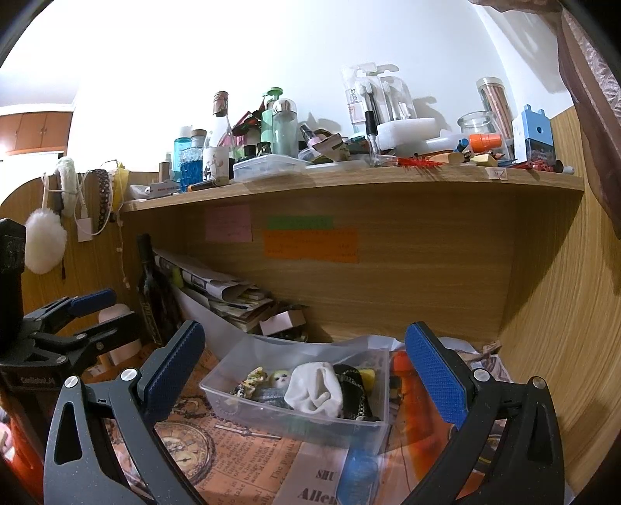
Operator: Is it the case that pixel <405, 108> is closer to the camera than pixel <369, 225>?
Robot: yes
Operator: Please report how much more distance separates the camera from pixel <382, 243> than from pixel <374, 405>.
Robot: Depth-wise, pixel <382, 243> exceeds pixel <374, 405> by 15.3 cm.
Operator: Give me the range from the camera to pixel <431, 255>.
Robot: The distance between the lens and pixel <431, 255> is 39.4 cm.
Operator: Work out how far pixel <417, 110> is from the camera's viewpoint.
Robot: The scene depth at pixel <417, 110> is 35.7 cm.
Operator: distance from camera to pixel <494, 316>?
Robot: Judging by eye, pixel <494, 316> is 35.5 cm from the camera.
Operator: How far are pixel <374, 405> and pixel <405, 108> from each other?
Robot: The direct distance between pixel <374, 405> and pixel <405, 108> works out to 46.1 cm.
